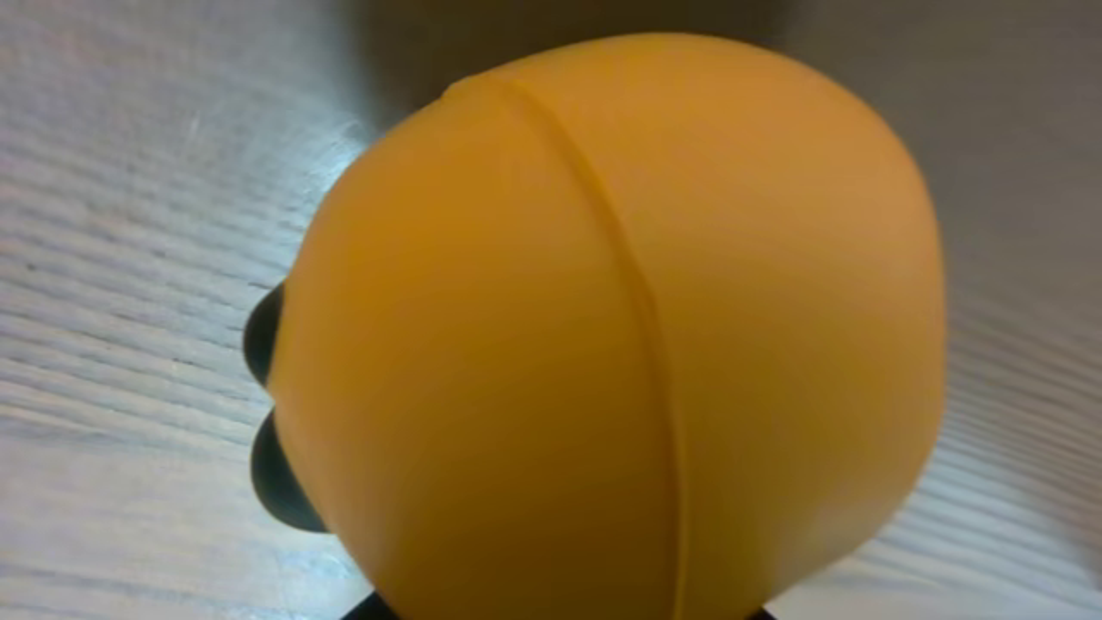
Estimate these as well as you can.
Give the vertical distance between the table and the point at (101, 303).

Its height is 0.0 inches.

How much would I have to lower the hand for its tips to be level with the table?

The tips are 1.6 inches up.

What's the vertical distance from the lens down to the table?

The camera is at 4.0 inches.

